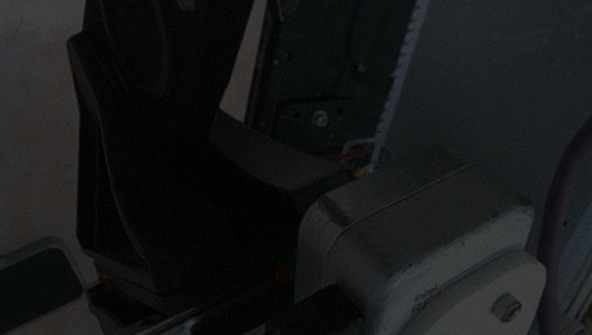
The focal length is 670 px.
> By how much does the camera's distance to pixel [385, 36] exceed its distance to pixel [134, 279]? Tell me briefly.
Taking pixel [134, 279] as the reference, pixel [385, 36] is farther away by 349 millimeters.
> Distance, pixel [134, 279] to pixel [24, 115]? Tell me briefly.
The Euclidean distance from pixel [134, 279] to pixel [24, 115] measures 293 millimeters.
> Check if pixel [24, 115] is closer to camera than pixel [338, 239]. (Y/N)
N
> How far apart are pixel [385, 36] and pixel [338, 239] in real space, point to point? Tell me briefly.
The straight-line distance between pixel [385, 36] and pixel [338, 239] is 431 millimeters.
